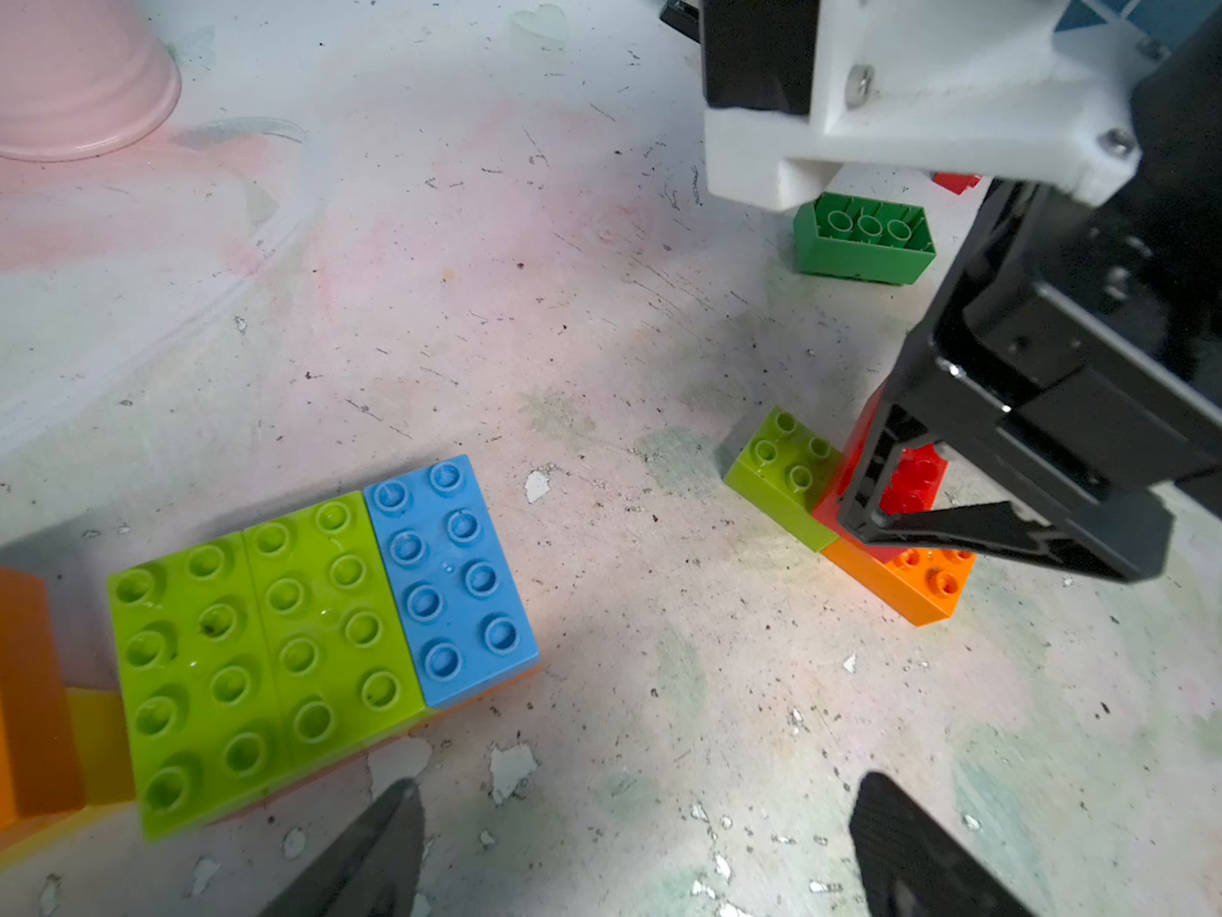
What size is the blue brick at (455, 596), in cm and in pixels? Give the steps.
Actual size ~ 6.4 cm
Edge pixels: (414, 471), (486, 689)
Size in the image = sqrt((486 - 414)**2 + (689 - 471)**2) = 230 px
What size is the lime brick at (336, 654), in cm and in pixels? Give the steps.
Actual size ~ 6.4 cm
Edge pixels: (293, 513), (364, 747)
Size in the image = sqrt((364 - 293)**2 + (747 - 513)**2) = 245 px
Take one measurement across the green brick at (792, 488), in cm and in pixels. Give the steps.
Actual size ~ 3.5 cm
Edge pixels: (770, 517), (828, 444)
Size in the image = sqrt((828 - 770)**2 + (517 - 444)**2) = 93 px
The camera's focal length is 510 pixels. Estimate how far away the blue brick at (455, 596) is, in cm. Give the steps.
Depth = focal length * actual size / size in the image = 510 * 6.4 / 230 = 14.2 cm
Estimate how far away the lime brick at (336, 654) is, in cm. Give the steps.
Depth = focal length * actual size / size in the image = 510 * 6.4 / 245 = 13.3 cm
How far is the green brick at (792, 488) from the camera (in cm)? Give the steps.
Depth = focal length * actual size / size in the image = 510 * 3.5 / 93 = 19.2 cm
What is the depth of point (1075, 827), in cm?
18.6
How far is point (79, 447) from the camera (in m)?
0.182
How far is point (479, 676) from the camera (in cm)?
13.8
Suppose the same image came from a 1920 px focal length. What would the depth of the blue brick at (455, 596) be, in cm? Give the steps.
Depth = focal length * actual size / size in the image = 1920 * 6.4 / 230 = 53.4 cm
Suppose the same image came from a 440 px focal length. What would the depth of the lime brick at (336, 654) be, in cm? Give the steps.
Depth = focal length * actual size / size in the image = 440 * 6.4 / 245 = 11.5 cm
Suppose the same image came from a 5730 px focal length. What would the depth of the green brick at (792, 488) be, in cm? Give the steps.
Depth = focal length * actual size / size in the image = 5730 * 3.5 / 93 = 215.6 cm
